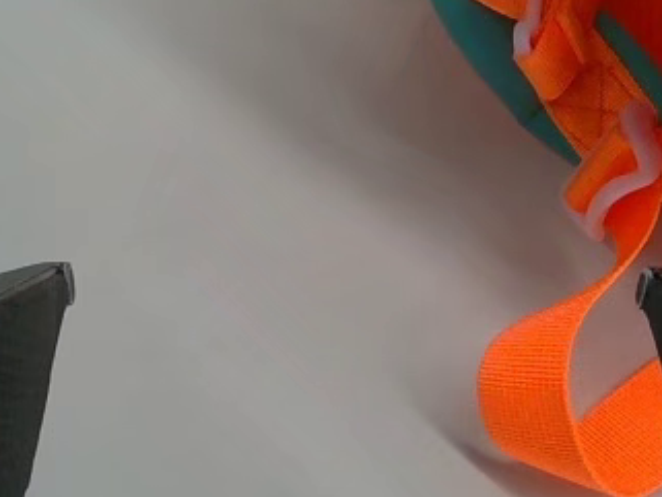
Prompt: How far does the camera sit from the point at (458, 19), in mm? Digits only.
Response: 210

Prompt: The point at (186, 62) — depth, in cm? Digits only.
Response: 26

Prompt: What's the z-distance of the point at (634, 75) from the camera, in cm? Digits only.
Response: 20

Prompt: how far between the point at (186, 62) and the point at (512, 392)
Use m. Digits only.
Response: 0.16

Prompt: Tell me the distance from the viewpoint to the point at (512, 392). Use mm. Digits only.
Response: 172

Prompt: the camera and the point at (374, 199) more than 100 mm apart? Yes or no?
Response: yes

